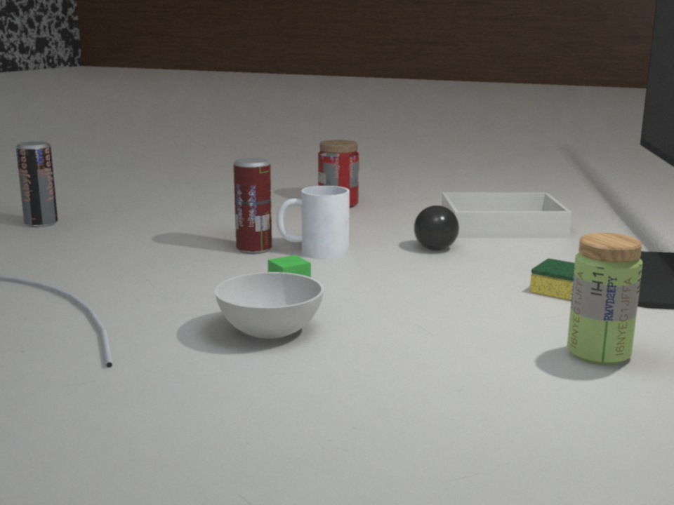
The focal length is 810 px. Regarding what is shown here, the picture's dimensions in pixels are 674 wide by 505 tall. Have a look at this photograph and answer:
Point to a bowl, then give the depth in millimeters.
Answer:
[269,296], 936 millimeters

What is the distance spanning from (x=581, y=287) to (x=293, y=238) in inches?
19.02

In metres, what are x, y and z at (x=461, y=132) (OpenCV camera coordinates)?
(0.369, -0.357, 2.392)

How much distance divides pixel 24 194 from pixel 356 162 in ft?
1.83

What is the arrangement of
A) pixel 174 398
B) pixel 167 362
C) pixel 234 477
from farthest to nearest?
pixel 167 362
pixel 174 398
pixel 234 477

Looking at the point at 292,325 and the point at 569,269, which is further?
the point at 569,269

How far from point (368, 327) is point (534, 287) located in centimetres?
24.3

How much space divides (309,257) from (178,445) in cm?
53.3

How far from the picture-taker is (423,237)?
1.17 m

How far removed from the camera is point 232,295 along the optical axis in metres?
0.91

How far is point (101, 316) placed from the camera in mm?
933

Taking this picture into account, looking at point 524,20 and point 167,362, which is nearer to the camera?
point 167,362

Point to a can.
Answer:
(36, 184)

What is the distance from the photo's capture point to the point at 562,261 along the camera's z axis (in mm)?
1039

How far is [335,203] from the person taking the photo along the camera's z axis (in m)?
1.13

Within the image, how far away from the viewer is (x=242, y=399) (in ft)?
2.41

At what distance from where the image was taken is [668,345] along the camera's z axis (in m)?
0.86

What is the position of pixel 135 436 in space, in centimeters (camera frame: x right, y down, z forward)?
(-16.8, 15.3, 67.0)

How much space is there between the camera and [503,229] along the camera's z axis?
1263 millimetres
